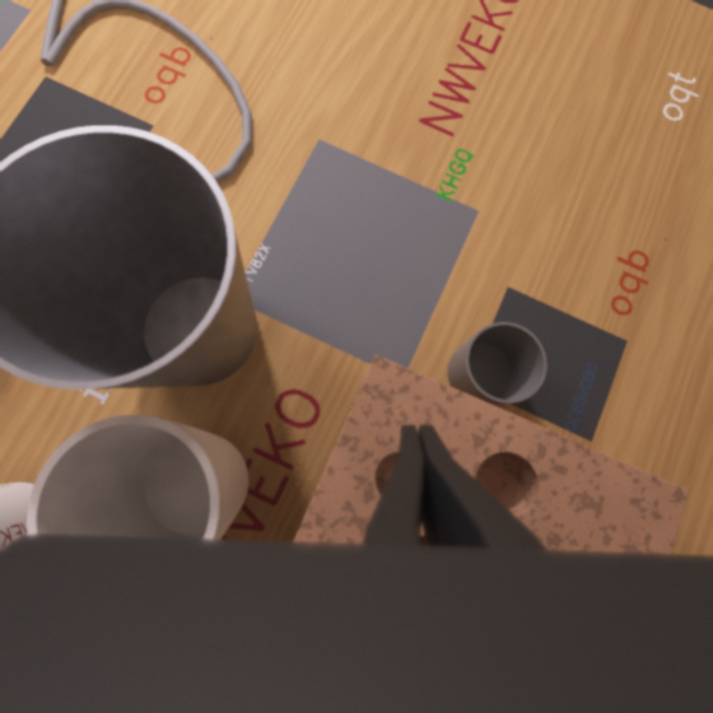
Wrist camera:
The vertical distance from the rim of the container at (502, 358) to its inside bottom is 1.4 inches.
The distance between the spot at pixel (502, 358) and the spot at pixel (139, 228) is 7.6 inches.
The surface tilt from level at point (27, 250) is 83 degrees.
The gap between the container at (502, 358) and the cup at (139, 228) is 4.0 inches.
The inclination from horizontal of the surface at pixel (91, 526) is 86 degrees.
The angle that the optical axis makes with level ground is 80 degrees.
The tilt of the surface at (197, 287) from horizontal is 0 degrees.
